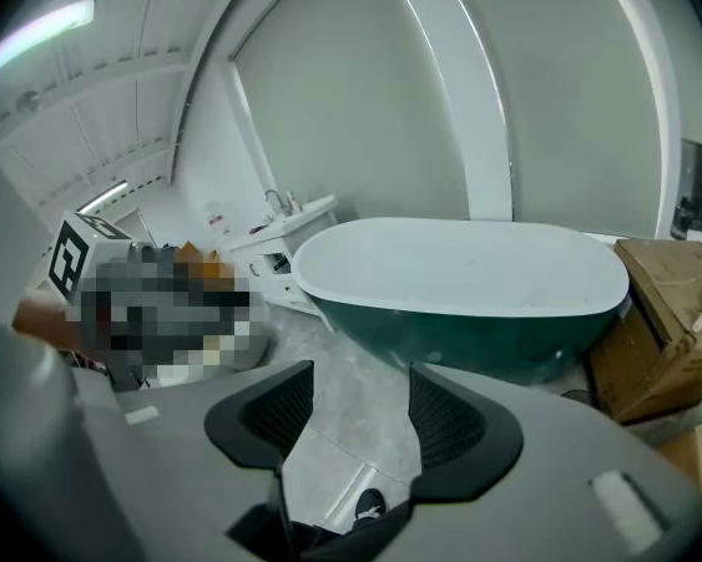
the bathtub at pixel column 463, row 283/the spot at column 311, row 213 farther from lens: the spot at column 311, row 213
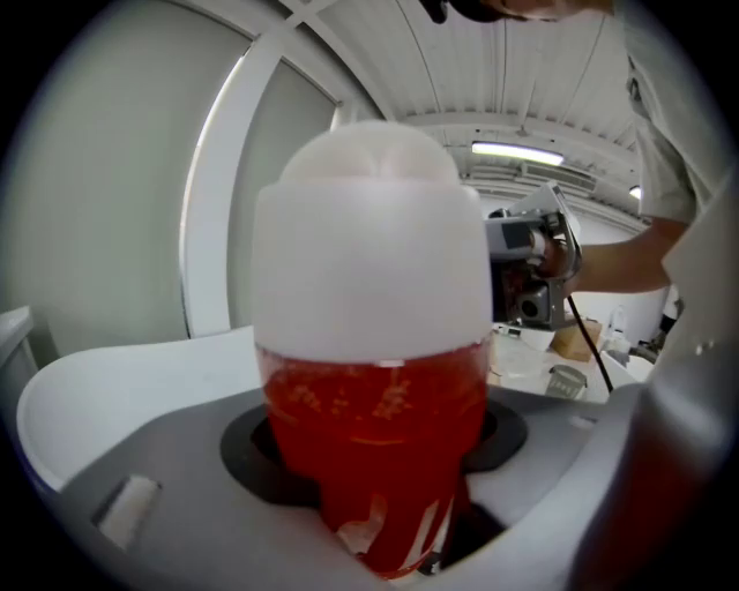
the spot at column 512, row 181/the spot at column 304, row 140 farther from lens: the spot at column 512, row 181
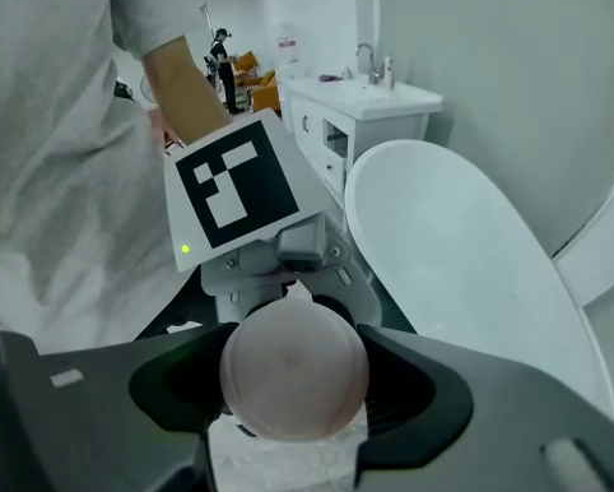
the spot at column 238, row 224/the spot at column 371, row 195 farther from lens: the spot at column 371, row 195
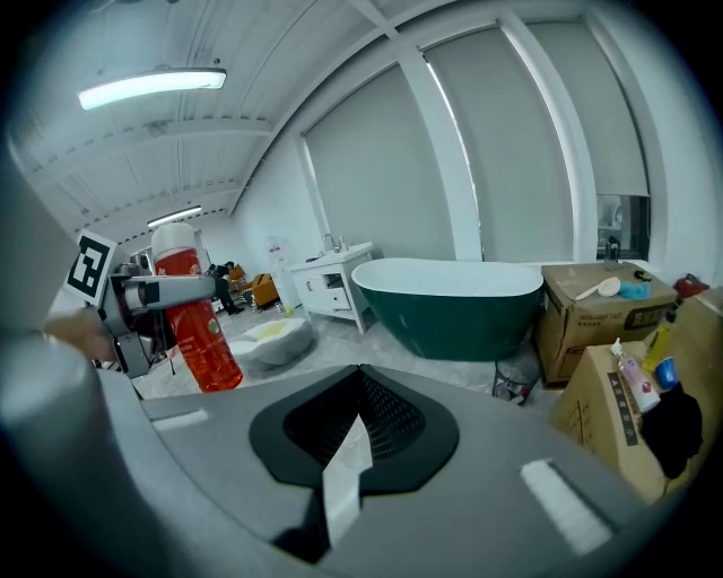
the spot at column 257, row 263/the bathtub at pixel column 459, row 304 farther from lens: the spot at column 257, row 263
